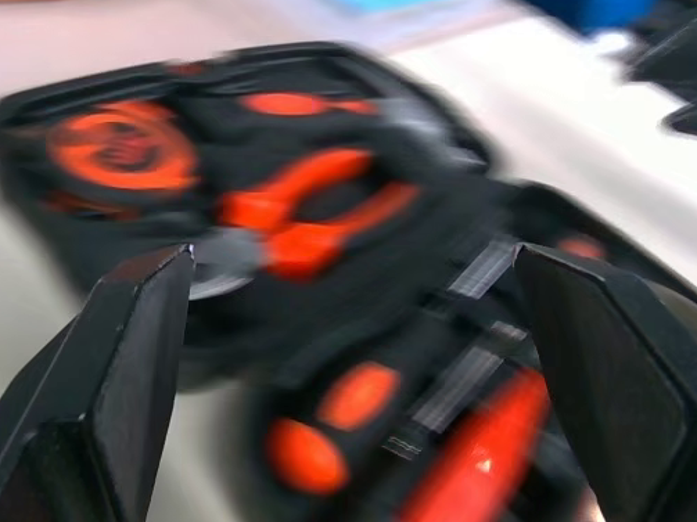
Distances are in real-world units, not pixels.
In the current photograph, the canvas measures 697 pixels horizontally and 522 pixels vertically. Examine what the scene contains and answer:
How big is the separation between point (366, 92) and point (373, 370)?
18.6cm

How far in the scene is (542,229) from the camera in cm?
29.8

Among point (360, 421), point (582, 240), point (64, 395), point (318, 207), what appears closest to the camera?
point (64, 395)

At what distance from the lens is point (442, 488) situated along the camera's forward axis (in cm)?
17.7

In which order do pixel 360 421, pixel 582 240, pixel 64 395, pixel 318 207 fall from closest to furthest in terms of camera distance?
pixel 64 395, pixel 360 421, pixel 318 207, pixel 582 240

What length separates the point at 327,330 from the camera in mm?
191

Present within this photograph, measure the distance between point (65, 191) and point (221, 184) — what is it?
0.188 ft

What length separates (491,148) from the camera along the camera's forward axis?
1.035 ft

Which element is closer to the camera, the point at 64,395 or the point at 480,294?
the point at 64,395

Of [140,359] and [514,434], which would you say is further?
[514,434]

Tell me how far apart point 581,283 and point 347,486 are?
4.34 inches

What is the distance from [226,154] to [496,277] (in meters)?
0.131

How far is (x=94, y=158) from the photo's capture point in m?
0.201

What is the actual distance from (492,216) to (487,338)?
0.080 m

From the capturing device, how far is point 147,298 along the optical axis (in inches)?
2.95

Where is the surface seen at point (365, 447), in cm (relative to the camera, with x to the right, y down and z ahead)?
(0.5, 5.9, 17.5)

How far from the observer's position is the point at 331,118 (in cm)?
27.5

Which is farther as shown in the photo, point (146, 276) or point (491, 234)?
point (491, 234)

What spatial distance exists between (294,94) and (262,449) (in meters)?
0.187

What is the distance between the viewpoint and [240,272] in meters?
0.188

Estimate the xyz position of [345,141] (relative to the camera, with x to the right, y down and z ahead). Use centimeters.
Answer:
(-0.2, -5.9, 26.9)

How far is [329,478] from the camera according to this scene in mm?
165

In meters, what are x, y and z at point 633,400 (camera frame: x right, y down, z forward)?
(0.036, 0.018, 0.072)
